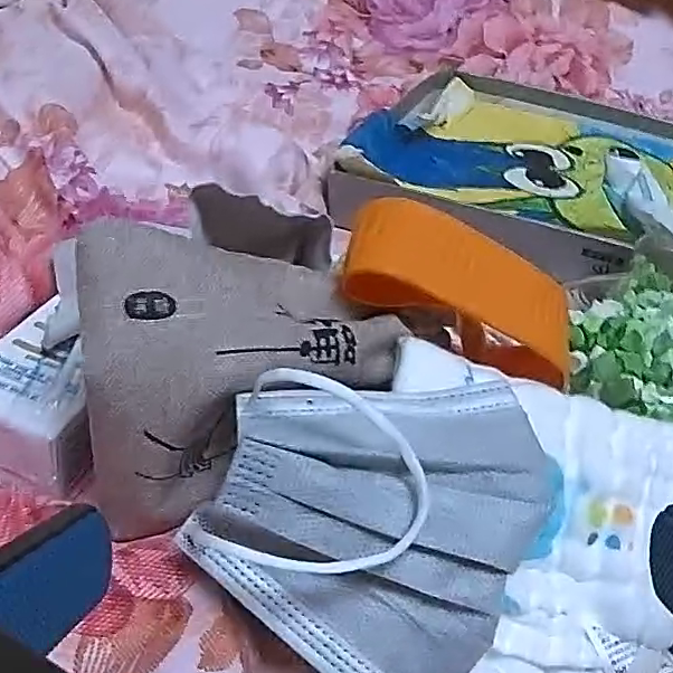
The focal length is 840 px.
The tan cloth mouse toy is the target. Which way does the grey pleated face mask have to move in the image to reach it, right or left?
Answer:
left
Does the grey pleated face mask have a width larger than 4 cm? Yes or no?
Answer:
yes
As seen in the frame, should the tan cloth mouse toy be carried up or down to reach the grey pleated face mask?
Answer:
down
